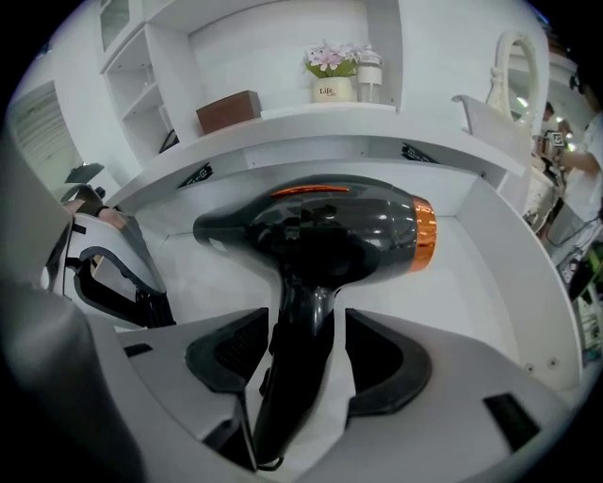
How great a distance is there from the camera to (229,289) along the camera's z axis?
14.0 centimetres

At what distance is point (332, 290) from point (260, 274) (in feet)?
0.271

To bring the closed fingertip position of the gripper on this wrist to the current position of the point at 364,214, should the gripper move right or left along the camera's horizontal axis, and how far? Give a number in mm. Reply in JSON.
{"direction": "right", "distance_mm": 45}

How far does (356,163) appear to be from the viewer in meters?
0.128

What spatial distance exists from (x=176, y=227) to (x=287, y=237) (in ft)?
0.758

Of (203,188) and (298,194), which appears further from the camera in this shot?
(203,188)

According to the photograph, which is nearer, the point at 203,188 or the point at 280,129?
the point at 280,129

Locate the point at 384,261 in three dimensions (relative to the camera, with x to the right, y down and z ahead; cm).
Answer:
(5.5, 1.4, 8.7)

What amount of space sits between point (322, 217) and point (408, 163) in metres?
0.129

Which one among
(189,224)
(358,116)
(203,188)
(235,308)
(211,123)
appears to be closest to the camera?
(358,116)

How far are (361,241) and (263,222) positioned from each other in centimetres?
6.8

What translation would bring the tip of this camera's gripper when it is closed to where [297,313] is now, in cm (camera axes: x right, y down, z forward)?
(0.3, -0.1, -1.2)

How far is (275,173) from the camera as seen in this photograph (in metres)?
0.138

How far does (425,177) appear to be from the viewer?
131 millimetres

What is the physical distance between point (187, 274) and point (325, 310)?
177 millimetres

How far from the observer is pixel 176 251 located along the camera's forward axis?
18.2cm

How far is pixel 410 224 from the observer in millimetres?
81

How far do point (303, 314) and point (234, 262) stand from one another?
0.360ft

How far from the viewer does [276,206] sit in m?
0.100

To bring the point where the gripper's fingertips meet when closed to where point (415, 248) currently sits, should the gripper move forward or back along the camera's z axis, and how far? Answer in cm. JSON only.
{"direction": "back", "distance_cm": 3.3}

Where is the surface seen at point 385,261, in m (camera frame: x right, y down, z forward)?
(0.056, 0.015, 0.088)

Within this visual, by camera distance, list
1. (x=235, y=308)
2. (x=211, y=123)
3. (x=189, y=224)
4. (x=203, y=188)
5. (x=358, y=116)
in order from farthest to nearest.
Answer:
(x=211, y=123)
(x=189, y=224)
(x=203, y=188)
(x=235, y=308)
(x=358, y=116)

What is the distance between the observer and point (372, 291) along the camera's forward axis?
0.394 ft

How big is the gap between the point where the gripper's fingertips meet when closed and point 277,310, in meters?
0.026

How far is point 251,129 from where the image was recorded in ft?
0.252

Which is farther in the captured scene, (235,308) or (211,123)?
(211,123)

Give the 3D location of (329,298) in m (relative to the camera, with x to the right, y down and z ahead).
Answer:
(0.019, 0.042, 0.097)
